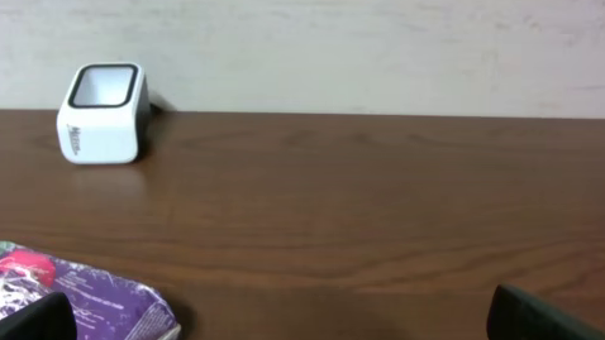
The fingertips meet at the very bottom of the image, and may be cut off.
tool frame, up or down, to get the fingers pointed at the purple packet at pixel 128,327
down
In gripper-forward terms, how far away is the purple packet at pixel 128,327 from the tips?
approx. 9.5 centimetres
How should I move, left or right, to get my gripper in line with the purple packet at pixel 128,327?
left
